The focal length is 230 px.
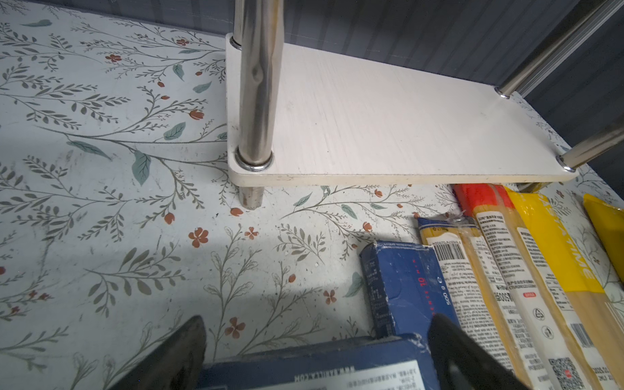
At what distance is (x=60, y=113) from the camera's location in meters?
0.234

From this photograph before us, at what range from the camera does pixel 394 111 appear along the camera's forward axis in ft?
0.928

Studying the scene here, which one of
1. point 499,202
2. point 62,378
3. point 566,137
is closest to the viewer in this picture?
point 62,378

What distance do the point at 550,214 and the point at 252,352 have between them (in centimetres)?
43.4

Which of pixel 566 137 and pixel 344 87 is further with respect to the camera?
pixel 566 137

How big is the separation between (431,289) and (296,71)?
0.257 metres

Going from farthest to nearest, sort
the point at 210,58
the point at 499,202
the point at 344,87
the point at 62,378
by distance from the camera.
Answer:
the point at 210,58 → the point at 499,202 → the point at 344,87 → the point at 62,378

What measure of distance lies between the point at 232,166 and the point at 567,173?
463mm

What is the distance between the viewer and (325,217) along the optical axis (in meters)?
0.253

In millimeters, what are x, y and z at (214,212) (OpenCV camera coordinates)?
(-94, 16, 223)

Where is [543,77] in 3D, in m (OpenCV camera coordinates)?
(0.663, -0.314, 0.640)

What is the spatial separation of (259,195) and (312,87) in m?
0.133

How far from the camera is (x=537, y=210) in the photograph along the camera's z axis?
1.078 ft

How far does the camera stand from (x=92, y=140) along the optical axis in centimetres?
22.8

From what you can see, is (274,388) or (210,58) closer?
(274,388)

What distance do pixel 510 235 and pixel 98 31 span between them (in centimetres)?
58.7

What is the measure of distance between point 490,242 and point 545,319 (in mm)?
83

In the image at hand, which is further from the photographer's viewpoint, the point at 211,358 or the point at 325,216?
the point at 325,216

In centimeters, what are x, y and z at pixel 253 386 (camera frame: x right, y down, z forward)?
(-2.7, 8.2, 10.4)

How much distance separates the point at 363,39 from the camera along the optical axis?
48.4 centimetres

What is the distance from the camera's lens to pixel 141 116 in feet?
0.845

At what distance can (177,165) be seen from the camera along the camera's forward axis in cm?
23.9

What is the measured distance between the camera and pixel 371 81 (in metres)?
0.306
